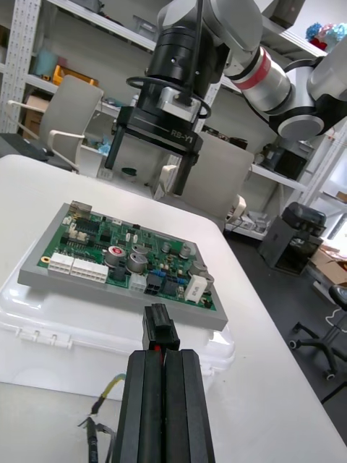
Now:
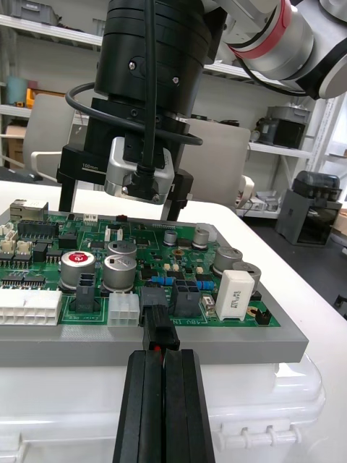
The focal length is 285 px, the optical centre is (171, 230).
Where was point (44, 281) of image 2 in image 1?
[95, 259]
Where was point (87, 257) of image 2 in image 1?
[121, 251]
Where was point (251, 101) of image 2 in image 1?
[263, 126]
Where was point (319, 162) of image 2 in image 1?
[312, 197]
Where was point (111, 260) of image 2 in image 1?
[134, 256]
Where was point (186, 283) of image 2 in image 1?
[171, 277]
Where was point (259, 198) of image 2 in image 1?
[249, 217]
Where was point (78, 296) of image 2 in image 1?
[116, 272]
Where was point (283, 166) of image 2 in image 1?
[278, 192]
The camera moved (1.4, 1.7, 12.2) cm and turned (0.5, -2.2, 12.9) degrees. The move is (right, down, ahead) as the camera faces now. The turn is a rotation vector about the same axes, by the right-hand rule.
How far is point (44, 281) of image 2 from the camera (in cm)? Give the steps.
In image 1: (95, 259)
Lens distortion: small
With the camera's turn undone = (95, 259) rotated by (-0.5, 2.2, -12.9) degrees = (115, 276)
Parallax in x = 115 - 44 = 71 px
Pixels from centre = 115 - 171 = -56 px
Depth = (focal length × move right - pixels from centre × move ahead) / parallax = (285 × 1.4 - (-56) × 12.2) / 71 = (399 - (-683.2)) / 71 = 1082.2 / 71 = 15.2 cm
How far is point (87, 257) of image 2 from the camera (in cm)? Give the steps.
In image 1: (121, 251)
Lens distortion: small
With the camera's turn undone = (121, 251) rotated by (-0.5, 2.2, -12.9) degrees = (138, 263)
Parallax in x = 138 - 87 = 51 px
Pixels from centre = 138 - 171 = -33 px
Depth = (focal length × move right - pixels from centre × move ahead) / parallax = (285 × 1.4 - (-33) × 12.2) / 51 = (399 - (-402.6)) / 51 = 801.6 / 51 = 15.7 cm
